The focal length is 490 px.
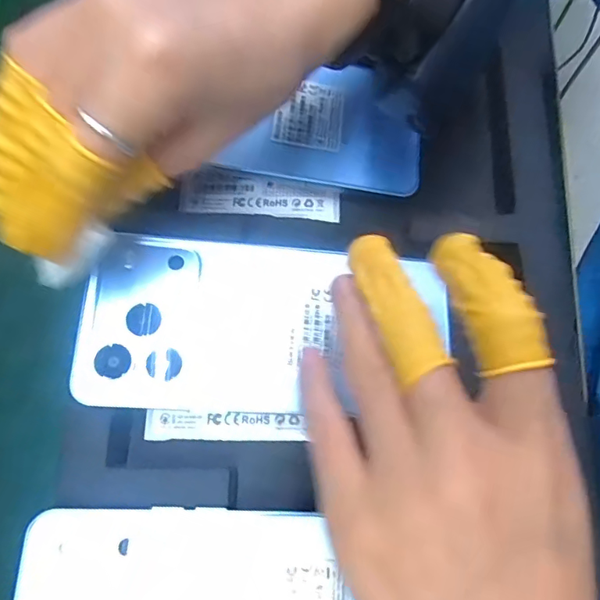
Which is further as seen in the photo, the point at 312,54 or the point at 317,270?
the point at 317,270

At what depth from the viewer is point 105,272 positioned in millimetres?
214

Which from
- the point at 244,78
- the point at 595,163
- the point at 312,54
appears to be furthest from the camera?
the point at 595,163

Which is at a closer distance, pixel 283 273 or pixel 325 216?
pixel 283 273

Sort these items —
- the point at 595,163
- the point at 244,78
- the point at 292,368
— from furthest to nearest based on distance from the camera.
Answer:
the point at 595,163, the point at 292,368, the point at 244,78

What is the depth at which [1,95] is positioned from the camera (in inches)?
6.32

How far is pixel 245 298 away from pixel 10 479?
161 mm

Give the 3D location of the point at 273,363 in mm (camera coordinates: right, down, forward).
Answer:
(-12, 28, 213)

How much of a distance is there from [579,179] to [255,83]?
1.310 meters

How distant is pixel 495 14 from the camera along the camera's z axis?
19.8 cm

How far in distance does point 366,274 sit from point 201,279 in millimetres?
80

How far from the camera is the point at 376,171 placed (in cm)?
24.8

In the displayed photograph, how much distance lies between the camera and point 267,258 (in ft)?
0.740

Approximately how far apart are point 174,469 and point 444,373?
0.118 m

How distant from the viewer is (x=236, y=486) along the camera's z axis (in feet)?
0.642

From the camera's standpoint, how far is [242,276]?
0.222 m

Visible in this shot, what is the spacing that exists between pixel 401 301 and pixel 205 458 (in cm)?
10.7

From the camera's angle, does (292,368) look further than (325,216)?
No

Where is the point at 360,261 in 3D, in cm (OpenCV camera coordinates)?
(2.2, -1.4, 18.0)

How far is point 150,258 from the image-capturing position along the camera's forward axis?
0.713ft

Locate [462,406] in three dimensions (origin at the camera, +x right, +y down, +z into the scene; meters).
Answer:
(0.046, 0.030, 0.140)

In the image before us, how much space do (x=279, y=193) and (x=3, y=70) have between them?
13.2cm

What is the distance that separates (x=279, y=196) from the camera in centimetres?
25.8
